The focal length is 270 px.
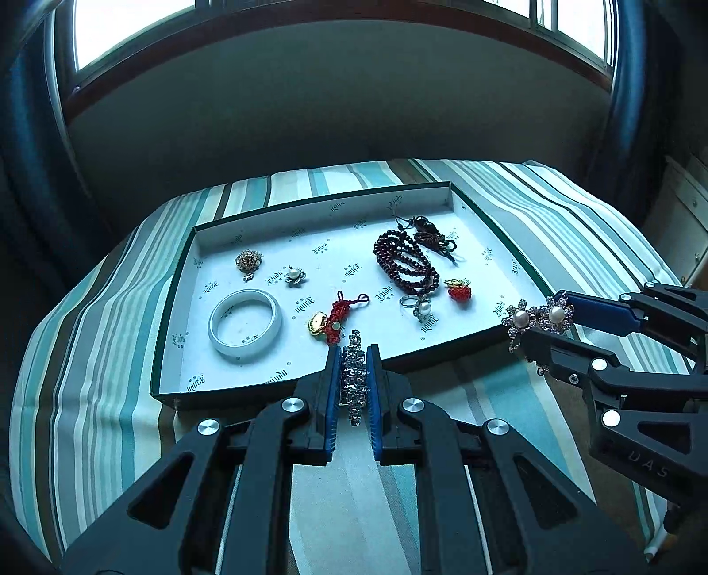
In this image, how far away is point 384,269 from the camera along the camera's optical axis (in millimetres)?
257

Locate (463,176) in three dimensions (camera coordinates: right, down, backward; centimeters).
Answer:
(20.4, -20.7, -45.2)

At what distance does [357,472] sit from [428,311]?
5.37 inches

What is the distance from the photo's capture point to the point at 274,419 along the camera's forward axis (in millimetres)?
70

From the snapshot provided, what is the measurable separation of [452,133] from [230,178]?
66.0cm

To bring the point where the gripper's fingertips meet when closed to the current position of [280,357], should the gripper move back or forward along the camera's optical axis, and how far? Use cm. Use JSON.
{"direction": "forward", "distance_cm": 7.5}

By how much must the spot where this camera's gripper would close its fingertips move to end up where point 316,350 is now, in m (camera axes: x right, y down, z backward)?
(-0.030, 0.016, -0.079)

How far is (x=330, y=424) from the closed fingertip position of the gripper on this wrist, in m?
0.06

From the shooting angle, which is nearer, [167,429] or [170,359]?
[167,429]

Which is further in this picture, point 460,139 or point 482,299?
point 460,139

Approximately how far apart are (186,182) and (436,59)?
77.1 cm

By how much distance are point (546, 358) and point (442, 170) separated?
17.90 inches

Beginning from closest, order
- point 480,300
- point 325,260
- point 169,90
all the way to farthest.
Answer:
point 480,300 < point 325,260 < point 169,90

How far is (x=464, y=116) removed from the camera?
0.65 metres

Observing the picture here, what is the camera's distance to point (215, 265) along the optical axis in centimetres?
28.3

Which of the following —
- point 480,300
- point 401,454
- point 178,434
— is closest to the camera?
point 401,454

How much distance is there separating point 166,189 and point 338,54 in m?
0.60

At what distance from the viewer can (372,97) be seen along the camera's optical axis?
58.1cm

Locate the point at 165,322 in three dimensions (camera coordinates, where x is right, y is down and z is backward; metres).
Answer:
(-0.163, 0.031, -0.193)

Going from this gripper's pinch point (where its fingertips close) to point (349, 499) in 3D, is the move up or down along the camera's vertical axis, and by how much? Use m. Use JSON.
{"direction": "down", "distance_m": 0.100}

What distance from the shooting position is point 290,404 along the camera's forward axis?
76 mm

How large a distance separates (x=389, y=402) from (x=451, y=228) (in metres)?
0.27

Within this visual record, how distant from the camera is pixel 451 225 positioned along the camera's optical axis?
1.026 ft

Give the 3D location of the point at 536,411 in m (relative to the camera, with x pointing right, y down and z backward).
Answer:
(0.140, 0.096, -0.160)

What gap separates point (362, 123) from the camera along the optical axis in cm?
63.3

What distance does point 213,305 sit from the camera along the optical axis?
244 mm

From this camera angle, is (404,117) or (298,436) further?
(404,117)
